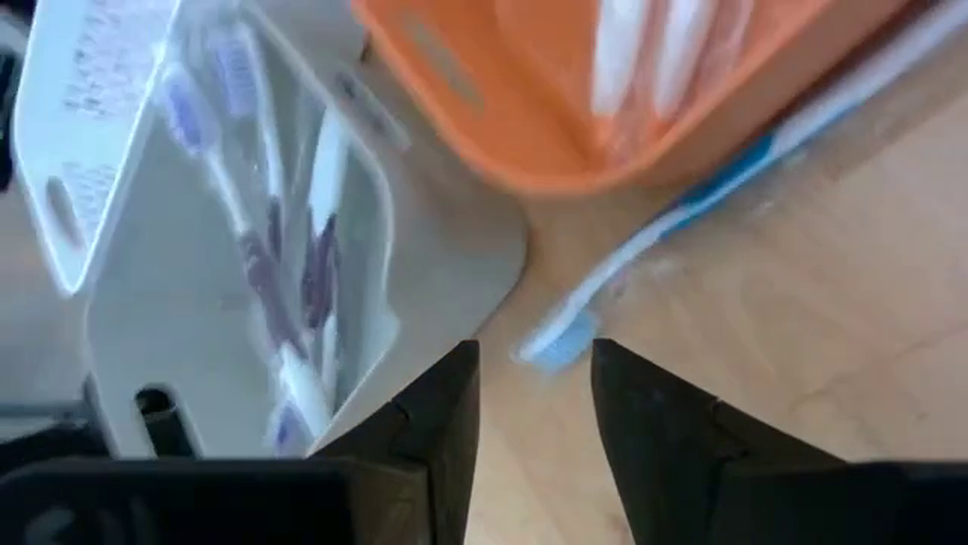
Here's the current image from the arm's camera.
**Question:** right shift needed to reach the blue toothbrush seen at (664,227)?
(a) Yes (b) No
**Answer:** a

**Question:** Depth of the blue toothbrush seen at (664,227) from the viewer?
(a) 9.5 centimetres (b) 15.9 centimetres
**Answer:** b

